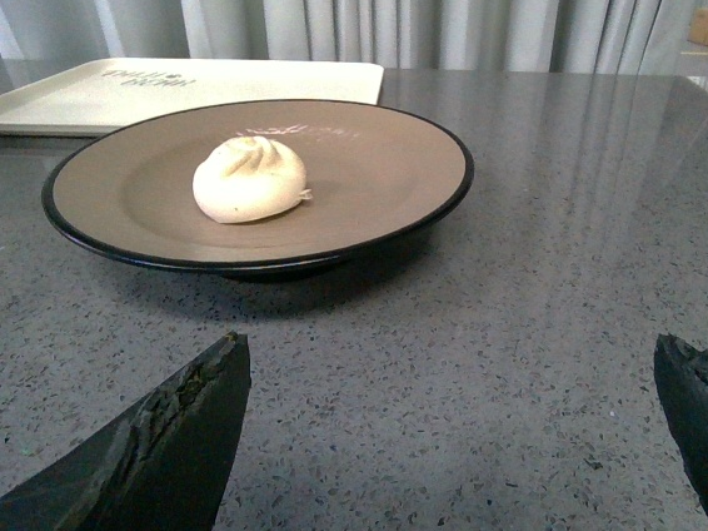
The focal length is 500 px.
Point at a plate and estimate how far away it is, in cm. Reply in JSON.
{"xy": [388, 170], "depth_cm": 31.5}
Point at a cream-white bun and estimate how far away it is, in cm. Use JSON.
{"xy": [252, 179], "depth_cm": 25.0}
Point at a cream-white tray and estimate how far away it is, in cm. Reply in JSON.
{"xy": [101, 95], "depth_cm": 56.2}
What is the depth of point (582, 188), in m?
0.37
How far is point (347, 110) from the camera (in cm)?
35.7
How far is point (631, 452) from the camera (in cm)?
17.4
